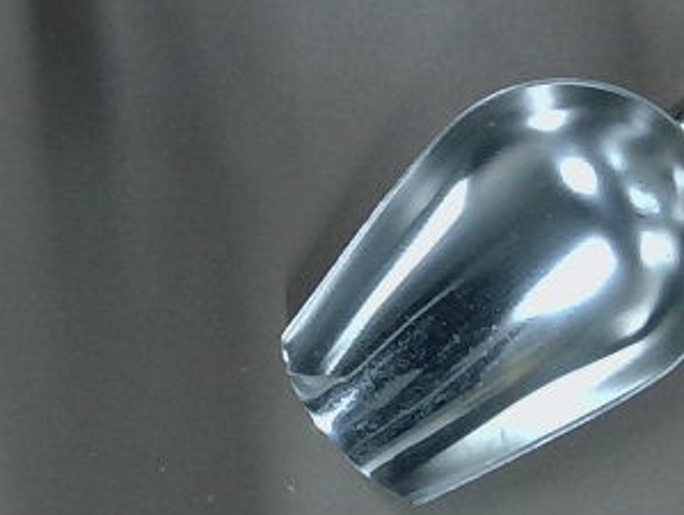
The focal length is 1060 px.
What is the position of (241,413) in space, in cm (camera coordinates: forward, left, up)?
(35.3, 3.4, -5.2)

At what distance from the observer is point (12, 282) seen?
360 millimetres

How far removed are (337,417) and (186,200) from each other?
89 mm

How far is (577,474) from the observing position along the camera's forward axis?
0.344 meters

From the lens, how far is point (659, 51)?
347mm

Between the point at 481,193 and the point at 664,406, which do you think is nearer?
the point at 481,193

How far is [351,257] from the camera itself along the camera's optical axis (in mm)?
326

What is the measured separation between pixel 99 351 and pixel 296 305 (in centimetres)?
6.8

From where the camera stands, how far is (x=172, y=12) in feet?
1.180

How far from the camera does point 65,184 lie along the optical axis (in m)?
0.360

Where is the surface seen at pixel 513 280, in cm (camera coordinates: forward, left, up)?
(32.3, -5.3, -0.7)

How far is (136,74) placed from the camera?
360mm

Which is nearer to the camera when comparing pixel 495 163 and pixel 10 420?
pixel 495 163

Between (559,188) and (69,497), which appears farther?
(69,497)

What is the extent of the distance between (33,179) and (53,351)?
0.191 feet

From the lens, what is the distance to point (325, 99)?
0.355 meters

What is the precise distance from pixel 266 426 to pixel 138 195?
0.089 metres

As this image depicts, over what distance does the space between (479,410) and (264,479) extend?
0.078 m

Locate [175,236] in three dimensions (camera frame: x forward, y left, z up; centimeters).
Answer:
(35.7, 5.6, 0.7)

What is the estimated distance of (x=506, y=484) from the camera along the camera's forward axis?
34.5cm

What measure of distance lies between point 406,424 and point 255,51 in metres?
0.134
